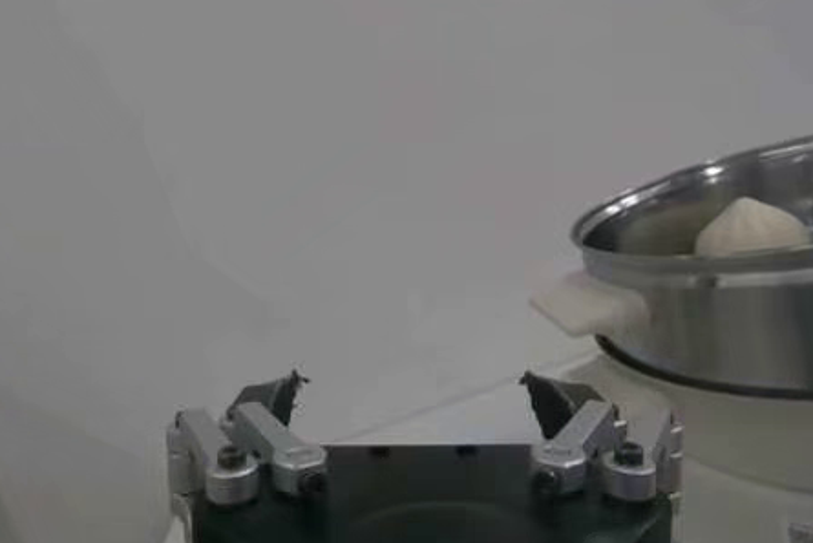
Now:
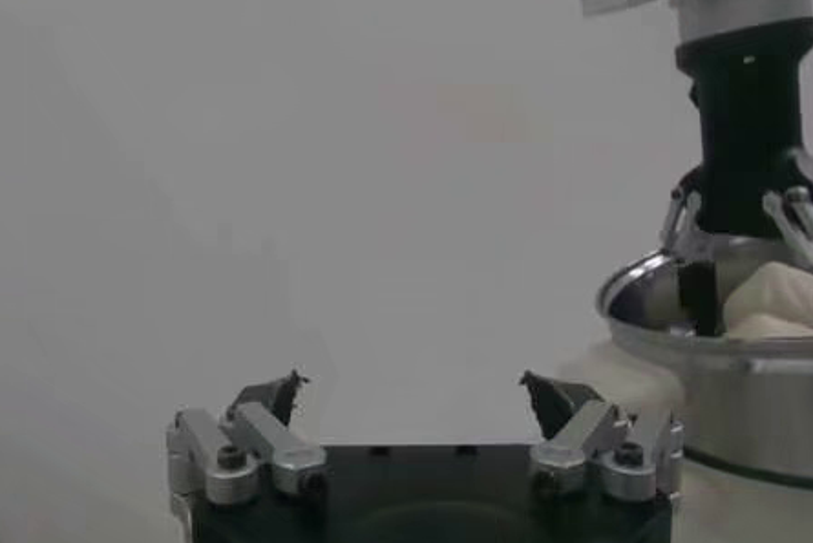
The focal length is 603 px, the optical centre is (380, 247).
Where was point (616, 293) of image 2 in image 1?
[592, 227]
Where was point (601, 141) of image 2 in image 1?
[585, 89]
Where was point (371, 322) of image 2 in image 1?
[354, 267]
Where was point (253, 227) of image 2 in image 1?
[236, 170]
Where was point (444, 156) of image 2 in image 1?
[428, 101]
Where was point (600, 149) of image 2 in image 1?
[583, 96]
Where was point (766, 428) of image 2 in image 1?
[725, 341]
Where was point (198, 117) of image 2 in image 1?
[180, 58]
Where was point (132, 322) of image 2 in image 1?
[116, 264]
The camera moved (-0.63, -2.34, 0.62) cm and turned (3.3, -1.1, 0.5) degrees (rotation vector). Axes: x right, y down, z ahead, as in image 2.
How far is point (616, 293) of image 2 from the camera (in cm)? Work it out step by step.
In image 1: (592, 227)
Lens distortion: small
Without the rotation = (592, 227) rotated by (-3.3, 1.1, -0.5) degrees = (605, 260)
Parallax in y = 260 − 293 = -33 px
Pixels from centre = 260 − 247 = 13 px
Depth = (focal length × move down − pixels from centre × move ahead) / parallax = (603 × (-2.34) − 13 × 0.62) / (-33) = (-1411.02 − 8.06) / (-33) = -1419.08 / (-33) = 43.0 cm
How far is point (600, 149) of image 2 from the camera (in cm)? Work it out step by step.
In image 1: (583, 96)
Lens distortion: small
Without the rotation = (583, 96) rotated by (-3.3, 1.1, -0.5) degrees = (592, 130)
Parallax in y = 130 − 149 = -19 px
Pixels from centre = 130 − 247 = -117 px
Depth = (focal length × move down − pixels from centre × move ahead) / parallax = (603 × (-2.34) − (-117) × 0.62) / (-19) = (-1411.02 − (-72.54)) / (-19) = -1338.48 / (-19) = 70.4 cm
